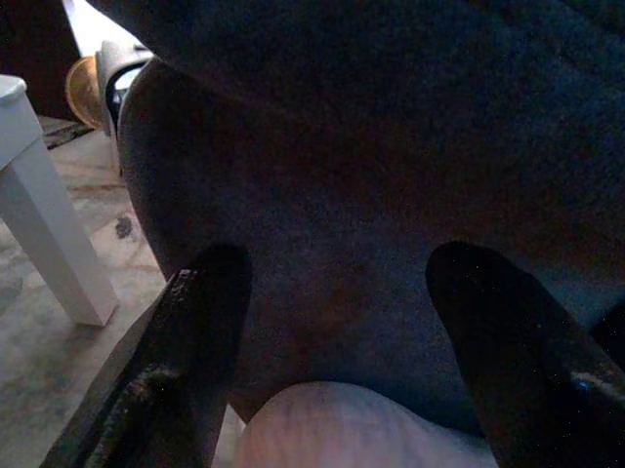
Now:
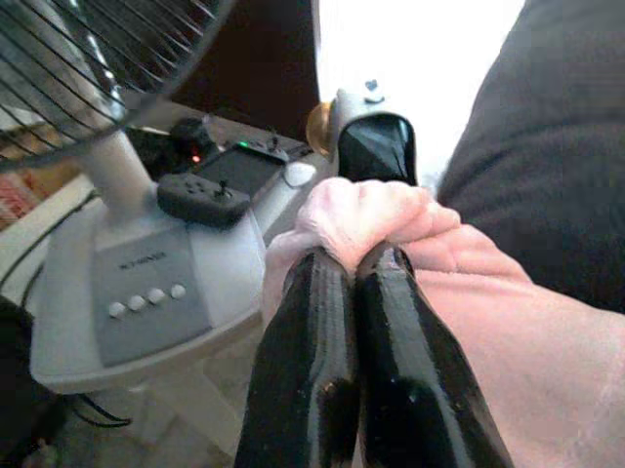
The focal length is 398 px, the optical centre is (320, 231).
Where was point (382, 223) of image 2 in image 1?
moved
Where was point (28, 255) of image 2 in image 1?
out of view
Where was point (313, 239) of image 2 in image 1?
moved
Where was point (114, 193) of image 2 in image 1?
out of view
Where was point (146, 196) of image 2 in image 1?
out of view
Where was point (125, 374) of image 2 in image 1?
out of view
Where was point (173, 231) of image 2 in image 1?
out of view
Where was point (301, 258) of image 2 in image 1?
on the gripper
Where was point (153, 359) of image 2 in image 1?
out of view
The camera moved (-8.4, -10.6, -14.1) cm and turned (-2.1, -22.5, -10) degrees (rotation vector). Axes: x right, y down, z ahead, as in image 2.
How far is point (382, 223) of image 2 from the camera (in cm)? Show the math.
Match in image 1: it moved, so can't triangulate
Estimated depth ≈ 10.5 cm
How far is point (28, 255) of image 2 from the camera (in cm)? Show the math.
Match in image 1: out of view, so can't triangulate
Estimated depth ≈ 49.7 cm
